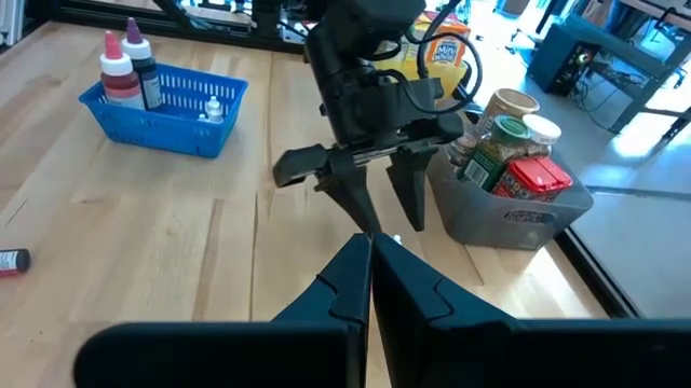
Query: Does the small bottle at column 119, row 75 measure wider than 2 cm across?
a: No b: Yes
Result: b
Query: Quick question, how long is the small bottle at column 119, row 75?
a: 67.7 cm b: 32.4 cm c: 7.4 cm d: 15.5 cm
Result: c
